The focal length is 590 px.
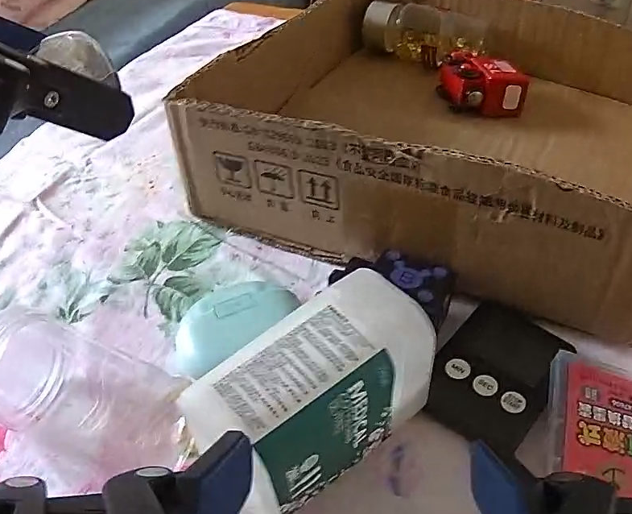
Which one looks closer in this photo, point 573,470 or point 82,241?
point 573,470

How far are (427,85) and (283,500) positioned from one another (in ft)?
1.053

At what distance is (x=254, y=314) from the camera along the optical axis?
10.20 inches

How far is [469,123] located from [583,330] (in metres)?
0.172

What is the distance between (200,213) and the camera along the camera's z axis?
336mm

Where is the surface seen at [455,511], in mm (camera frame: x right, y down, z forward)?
(53, 97, 211)

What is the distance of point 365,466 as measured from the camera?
0.748ft

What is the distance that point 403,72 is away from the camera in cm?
43.4

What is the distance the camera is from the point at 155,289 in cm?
30.5

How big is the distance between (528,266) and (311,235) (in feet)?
0.359

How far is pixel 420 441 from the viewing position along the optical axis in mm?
234

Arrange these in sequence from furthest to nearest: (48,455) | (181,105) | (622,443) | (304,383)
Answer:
(181,105) → (48,455) → (622,443) → (304,383)

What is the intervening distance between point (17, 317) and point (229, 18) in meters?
0.386

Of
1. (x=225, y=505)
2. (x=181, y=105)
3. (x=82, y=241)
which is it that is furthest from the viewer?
(x=82, y=241)

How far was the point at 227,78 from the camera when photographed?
0.333 meters

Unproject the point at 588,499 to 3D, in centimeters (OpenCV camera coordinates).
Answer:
(4.1, 3.6, 7.9)

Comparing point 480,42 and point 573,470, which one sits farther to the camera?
point 480,42

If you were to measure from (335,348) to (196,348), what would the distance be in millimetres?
84

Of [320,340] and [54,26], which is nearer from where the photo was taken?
[320,340]

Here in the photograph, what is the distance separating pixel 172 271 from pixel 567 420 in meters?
0.209

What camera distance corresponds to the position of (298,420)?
0.179 meters

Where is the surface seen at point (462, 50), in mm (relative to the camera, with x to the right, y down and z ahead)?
(102, -150, 406)

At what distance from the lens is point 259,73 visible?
1.176ft
